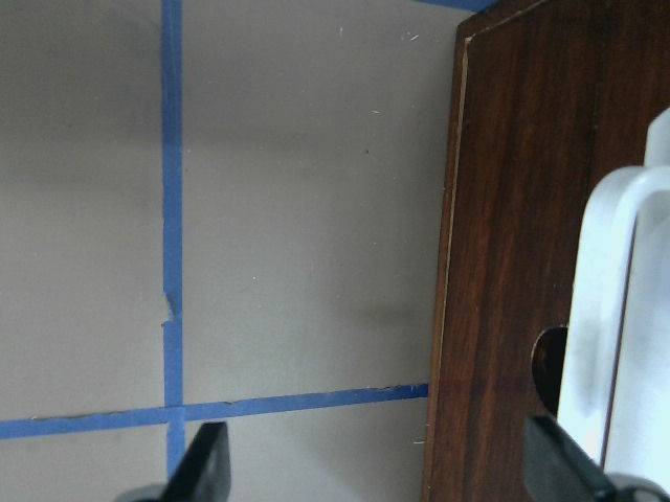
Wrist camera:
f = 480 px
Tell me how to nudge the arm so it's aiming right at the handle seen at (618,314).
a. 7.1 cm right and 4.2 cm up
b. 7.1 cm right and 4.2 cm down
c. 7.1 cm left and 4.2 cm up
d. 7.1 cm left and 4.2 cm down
a
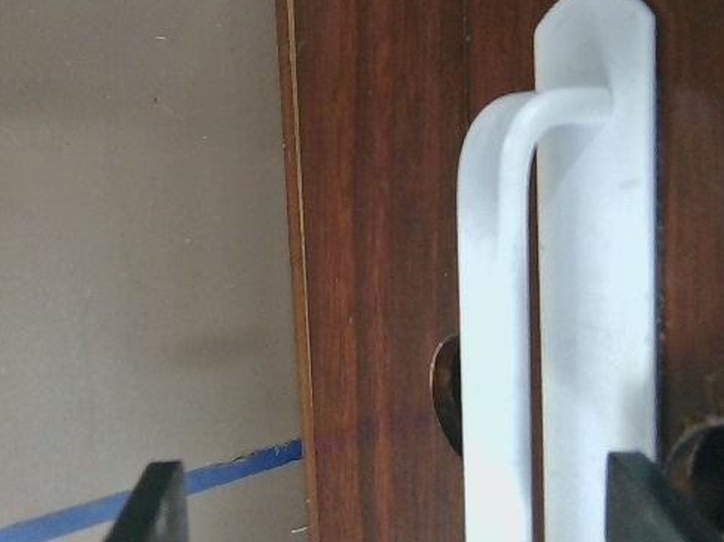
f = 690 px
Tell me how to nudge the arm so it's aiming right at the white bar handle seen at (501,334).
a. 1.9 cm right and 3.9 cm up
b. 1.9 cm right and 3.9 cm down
a
